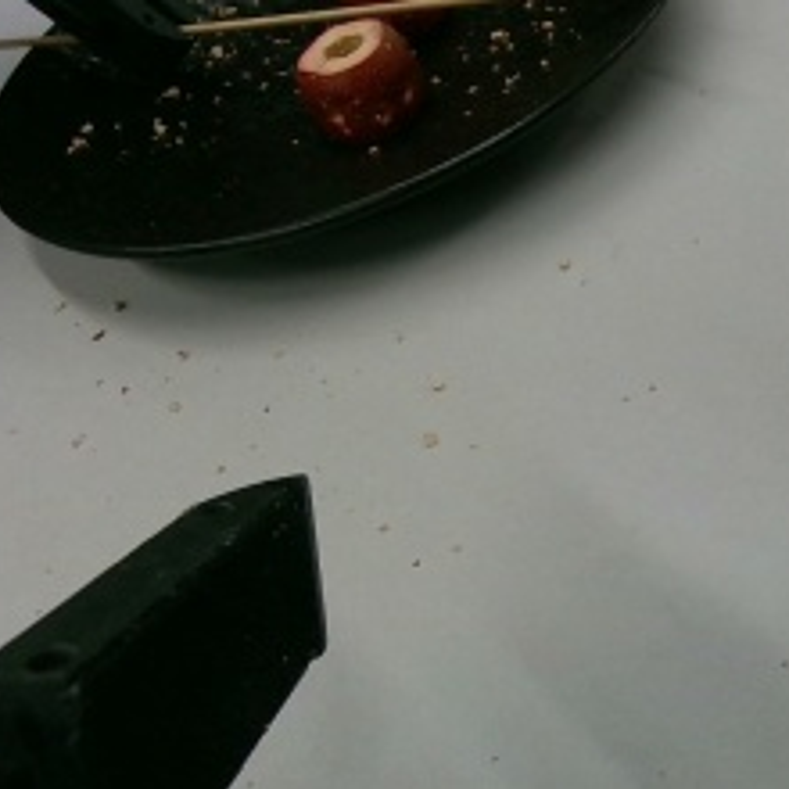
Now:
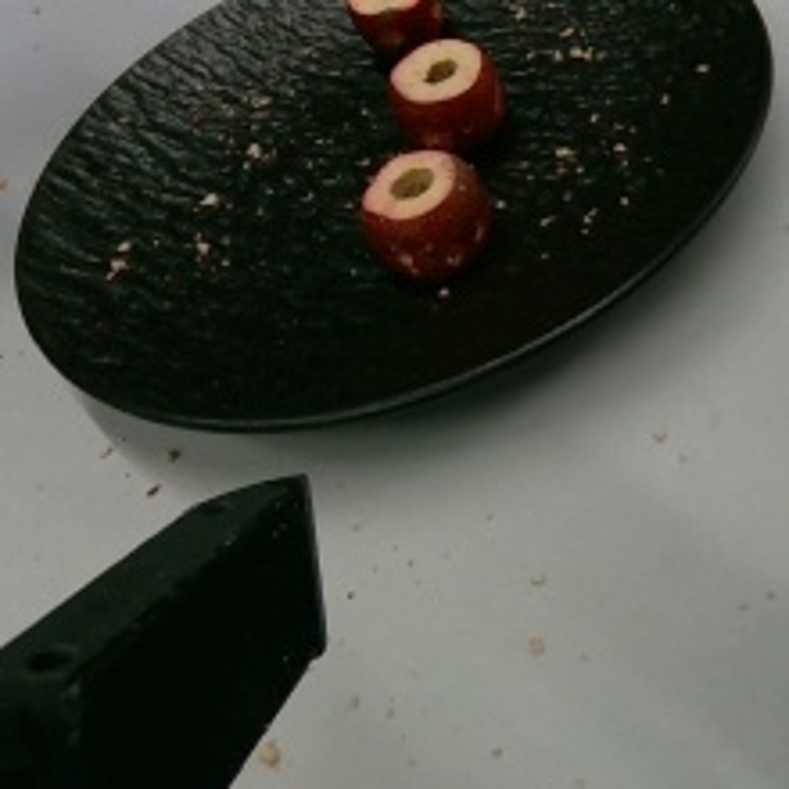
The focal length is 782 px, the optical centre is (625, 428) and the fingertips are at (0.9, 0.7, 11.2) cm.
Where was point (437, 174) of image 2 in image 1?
[366, 37]
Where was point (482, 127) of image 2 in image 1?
[423, 17]
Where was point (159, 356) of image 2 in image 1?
[106, 212]
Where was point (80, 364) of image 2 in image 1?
[31, 213]
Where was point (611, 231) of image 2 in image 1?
[528, 87]
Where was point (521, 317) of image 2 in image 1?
[434, 153]
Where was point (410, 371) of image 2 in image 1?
[327, 200]
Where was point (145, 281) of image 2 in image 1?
[101, 155]
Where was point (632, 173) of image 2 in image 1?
[556, 43]
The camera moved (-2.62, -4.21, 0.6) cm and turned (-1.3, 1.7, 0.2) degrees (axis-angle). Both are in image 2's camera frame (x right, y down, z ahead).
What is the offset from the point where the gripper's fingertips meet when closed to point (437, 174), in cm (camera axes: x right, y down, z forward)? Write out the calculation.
In image 1: (366, 37)
Lens distortion: small
Without the rotation = (366, 37) rotated by (1.3, -1.7, -0.2) degrees = (335, 11)
Shift in y = 11 − 174 = -163 px
Pixels from centre = 11 − 428 = -417 px
Depth = (focal length × move down − pixels from centre × move ahead) / shift = (782 × (-4.21) − (-417) × 0.6) / (-163) = (-3292.22 − (-250.2)) / (-163) = -3042.02 / (-163) = 18.7 cm
Right of the camera = (x − centre x) × depth / focal length = (437 − 625) × 18.7 / 782 = -4.5 cm
Down from the camera = (y − centre y) × depth / focal length = (174 − 428) × 18.7 / 782 = -6.1 cm
From the fingertips = (right, down, depth) − fingertips = (-4.5, -6.1, 18.7) − (0.9, 0.7, 11.2) = (-5.4, -6.8, 7.5) cm
Would closing now pinch that exact spot? no
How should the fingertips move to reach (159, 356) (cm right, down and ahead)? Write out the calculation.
In image 1: (106, 212)
Lens distortion: small
Without the rotation = (106, 212) rotated by (1.3, -1.7, -0.2) degrees = (67, 190)
Shift in y = 190 − 356 = -166 px
Pixels from centre = 190 − 428 = -238 px
Depth = (focal length × move down − pixels from centre × move ahead) / shift = (782 × (-4.21) − (-238) × 0.6) / (-166) = (-3292.22 − (-142.8)) / (-166) = -3149.42 / (-166) = 19.0 cm
Right of the camera = (x − centre x) × depth / focal length = (159 − 625) × 19.0 / 782 = -11.3 cm
Down from the camera = (y − centre y) × depth / focal length = (356 − 428) × 19.0 / 782 = -1.7 cm
From the fingertips = (right, down, depth) − fingertips = (-11.3, -1.7, 19.0) − (0.9, 0.7, 11.2) = (-12.2, -2.4, 7.8) cm
Would closing now pinch that exact spot? no
